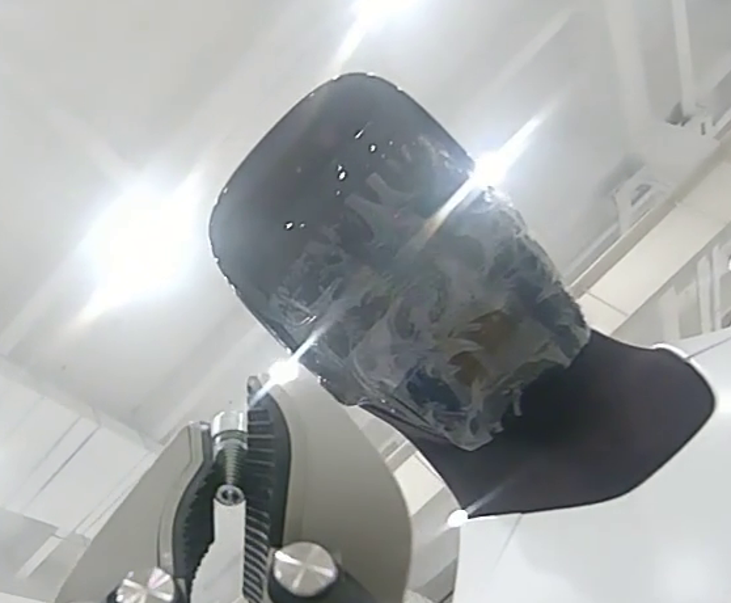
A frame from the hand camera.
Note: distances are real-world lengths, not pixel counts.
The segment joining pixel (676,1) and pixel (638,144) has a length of 88 centimeters.
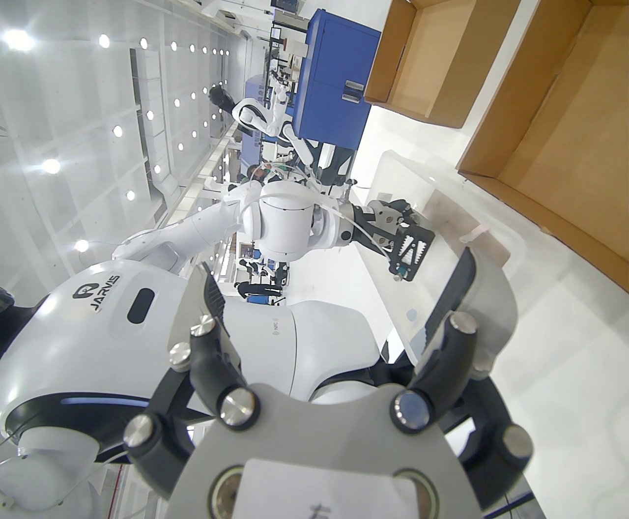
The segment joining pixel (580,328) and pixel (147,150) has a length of 610 centimeters.
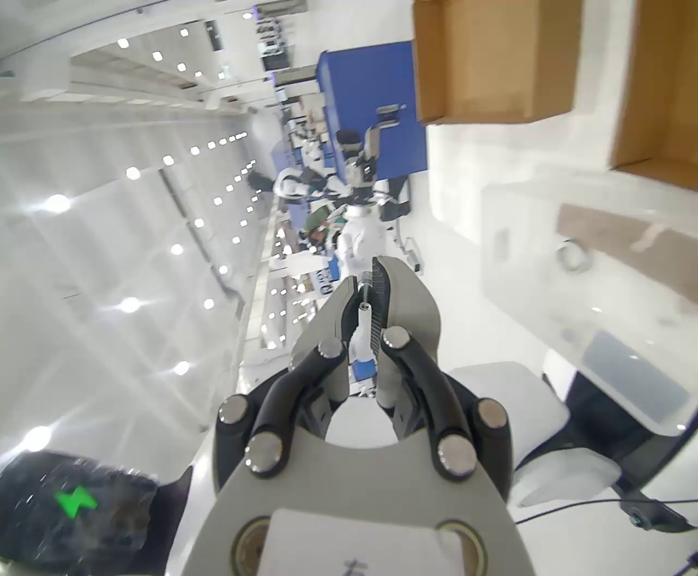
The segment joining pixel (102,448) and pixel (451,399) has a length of 446 centimeters.
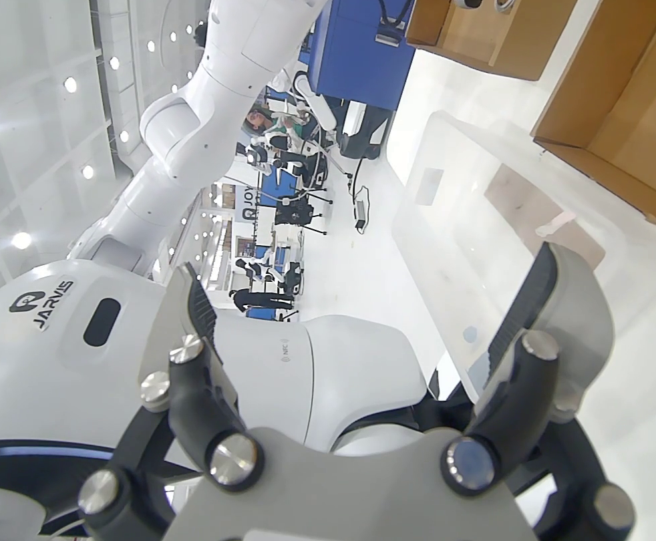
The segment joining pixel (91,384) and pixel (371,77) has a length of 139 centimeters.
